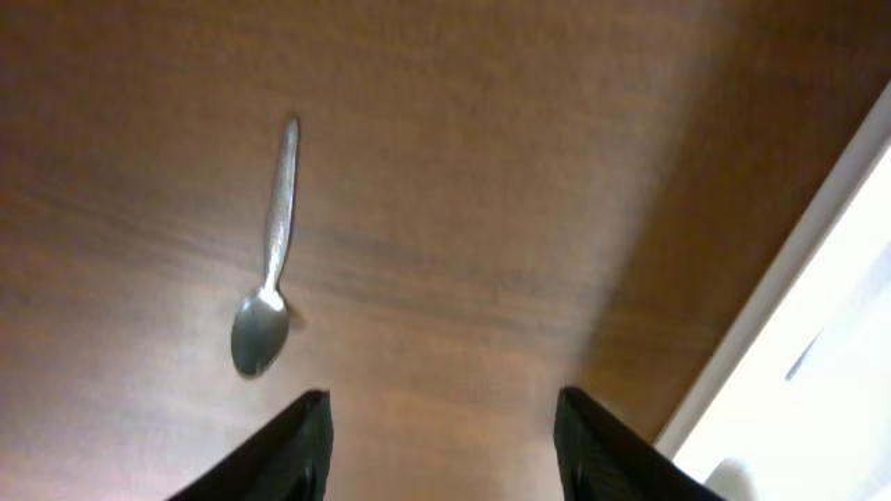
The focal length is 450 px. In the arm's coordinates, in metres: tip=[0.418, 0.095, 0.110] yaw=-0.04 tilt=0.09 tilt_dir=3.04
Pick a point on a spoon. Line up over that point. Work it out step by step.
Spoon: at (261, 317)
Where the gripper would land: (470, 213)
Offset right in the picture: about -0.103 m
Offset up in the picture: about -0.058 m
Picture right, in the arm's axes = (cos(yaw), sin(yaw)) = (cos(-0.04), sin(-0.04)) = (0.999, -0.040)
Picture up, in the arm's axes = (-sin(yaw), cos(yaw)) = (0.040, 0.999)
Move = offset right * picture right + offset up * picture up = -0.103 * (0.999, -0.040) + (-0.058) * (0.040, 0.999) = (-0.105, -0.054) m
Target = tip + move = (0.418, 0.095) + (-0.105, -0.054) = (0.313, 0.041) m
Length of the move = sqrt((-0.105)^2 + (-0.054)^2) = 0.118 m
Lined up before moving (within 0.02 m)? 0.118 >= 0.02, so no
